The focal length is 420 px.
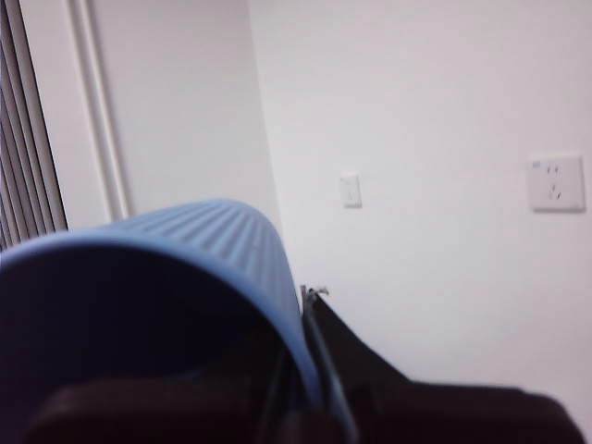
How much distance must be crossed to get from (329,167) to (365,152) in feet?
0.523

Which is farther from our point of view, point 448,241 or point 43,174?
point 43,174

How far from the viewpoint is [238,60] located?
1422mm

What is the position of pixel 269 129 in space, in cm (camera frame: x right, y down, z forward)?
(-11.8, -32.2, 146.2)

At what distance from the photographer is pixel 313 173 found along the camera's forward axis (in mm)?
1281

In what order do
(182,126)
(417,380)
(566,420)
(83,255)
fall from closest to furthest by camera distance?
(566,420), (83,255), (417,380), (182,126)

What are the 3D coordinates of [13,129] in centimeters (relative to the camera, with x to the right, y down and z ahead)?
(-87.0, -27.3, 125.4)

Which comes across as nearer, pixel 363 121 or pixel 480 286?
pixel 480 286

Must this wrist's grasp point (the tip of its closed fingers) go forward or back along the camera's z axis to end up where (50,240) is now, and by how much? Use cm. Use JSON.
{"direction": "back", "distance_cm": 3.6}

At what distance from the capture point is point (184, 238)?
103 mm

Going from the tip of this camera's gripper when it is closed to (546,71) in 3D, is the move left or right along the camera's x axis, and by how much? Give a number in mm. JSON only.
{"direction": "right", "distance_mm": 397}

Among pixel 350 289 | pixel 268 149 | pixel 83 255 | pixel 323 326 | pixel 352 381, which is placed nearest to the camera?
pixel 352 381

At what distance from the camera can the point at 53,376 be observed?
0.132 meters

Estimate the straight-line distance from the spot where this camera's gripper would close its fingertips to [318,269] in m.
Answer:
1.217

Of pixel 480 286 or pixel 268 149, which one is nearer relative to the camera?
pixel 480 286

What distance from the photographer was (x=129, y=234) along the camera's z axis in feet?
0.318

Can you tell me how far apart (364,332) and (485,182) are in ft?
1.896

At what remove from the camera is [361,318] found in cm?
120.0

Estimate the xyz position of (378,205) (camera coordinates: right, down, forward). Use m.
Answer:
(0.193, -0.038, 1.066)

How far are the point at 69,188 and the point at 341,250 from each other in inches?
33.50

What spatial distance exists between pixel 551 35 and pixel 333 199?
672 millimetres

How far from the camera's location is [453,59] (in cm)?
82.4

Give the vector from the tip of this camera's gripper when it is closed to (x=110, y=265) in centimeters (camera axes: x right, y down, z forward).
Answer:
(-7.2, -0.9, 2.3)

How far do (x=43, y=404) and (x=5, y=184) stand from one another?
4.747 ft

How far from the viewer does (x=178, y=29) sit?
4.383ft

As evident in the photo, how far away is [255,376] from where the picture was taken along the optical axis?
81mm

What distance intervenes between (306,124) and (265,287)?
3.967 ft
